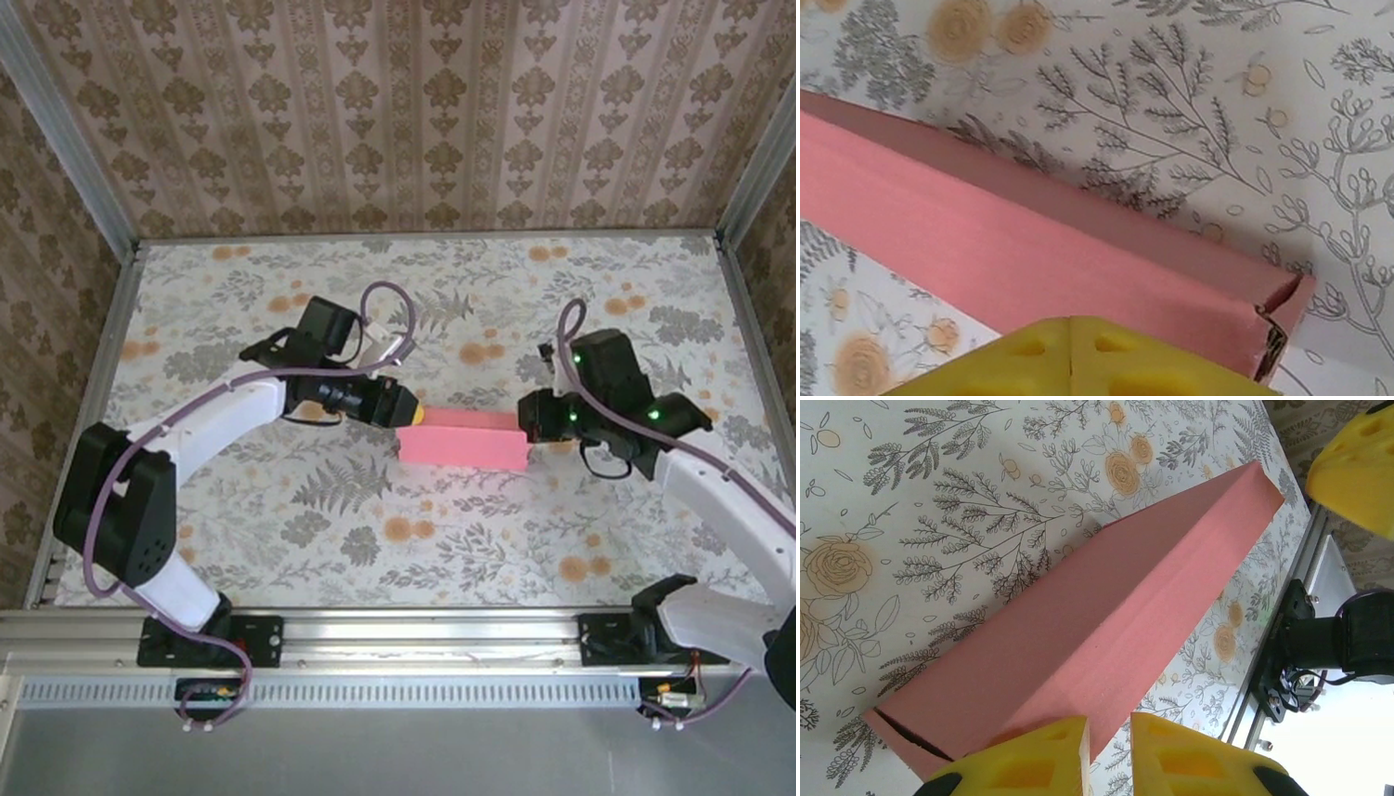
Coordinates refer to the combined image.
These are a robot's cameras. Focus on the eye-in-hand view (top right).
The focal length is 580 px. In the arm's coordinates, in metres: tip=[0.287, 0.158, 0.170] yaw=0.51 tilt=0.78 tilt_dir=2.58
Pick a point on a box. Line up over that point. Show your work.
Box: at (1000, 231)
Going straight down, the gripper lands at: (1121, 328)
Offset right in the picture ≈ -0.029 m
Offset up in the picture ≈ 0.021 m
Picture right, in the arm's axes = (cos(yaw), sin(yaw)) = (cos(0.51), sin(0.51)) = (0.873, 0.488)
Picture up, in the arm's axes = (-sin(yaw), cos(yaw)) = (-0.488, 0.873)
Move = offset right × picture right + offset up × picture up = -0.029 × (0.873, 0.488) + 0.021 × (-0.488, 0.873) = (-0.036, 0.004) m
New position = tip + move = (0.287, 0.158) + (-0.036, 0.004) = (0.251, 0.162) m
Distance to move = √((-0.036)² + 0.004²) = 0.036 m
Lined up before the move (within 0.02 m)? 0.036 ≥ 0.02, so no
